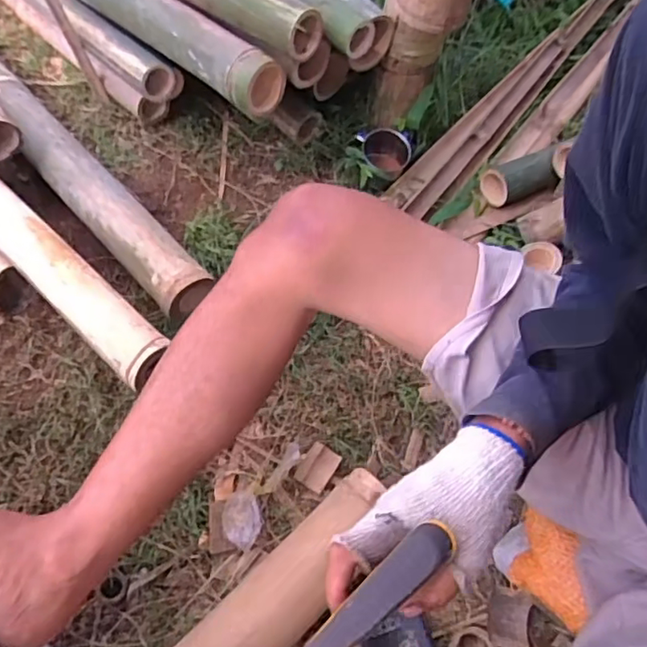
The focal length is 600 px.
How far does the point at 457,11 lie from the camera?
70.3 centimetres

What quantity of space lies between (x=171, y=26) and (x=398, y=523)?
0.708 m

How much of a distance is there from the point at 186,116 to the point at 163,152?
0.248 feet

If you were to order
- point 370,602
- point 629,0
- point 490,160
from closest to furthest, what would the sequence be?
point 370,602 < point 490,160 < point 629,0

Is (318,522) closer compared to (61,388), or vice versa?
(318,522)

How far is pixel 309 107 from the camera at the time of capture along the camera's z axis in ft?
3.015

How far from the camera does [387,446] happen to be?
81.4 cm

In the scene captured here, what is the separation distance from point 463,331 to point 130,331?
340 millimetres

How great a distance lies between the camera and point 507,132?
106.6 cm

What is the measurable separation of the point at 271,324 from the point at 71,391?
1.257 ft

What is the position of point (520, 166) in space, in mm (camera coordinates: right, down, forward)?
(319, -254, 967)

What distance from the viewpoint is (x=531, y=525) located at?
0.637 m

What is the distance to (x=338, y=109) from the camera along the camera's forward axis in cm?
94.7

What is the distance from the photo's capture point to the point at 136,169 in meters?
0.937

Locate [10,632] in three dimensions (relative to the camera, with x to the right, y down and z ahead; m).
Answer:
(-0.279, 0.275, 0.531)

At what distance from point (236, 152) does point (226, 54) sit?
22.6cm

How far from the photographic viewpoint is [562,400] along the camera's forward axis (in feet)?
1.488

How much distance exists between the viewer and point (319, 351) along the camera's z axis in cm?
88.8

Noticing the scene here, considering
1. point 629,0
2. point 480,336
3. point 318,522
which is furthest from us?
point 629,0

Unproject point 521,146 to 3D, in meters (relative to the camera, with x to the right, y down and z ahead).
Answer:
(0.354, -0.317, 1.070)

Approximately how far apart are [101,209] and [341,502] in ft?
1.603

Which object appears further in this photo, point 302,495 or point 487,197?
point 487,197

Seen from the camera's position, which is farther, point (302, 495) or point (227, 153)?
point (227, 153)
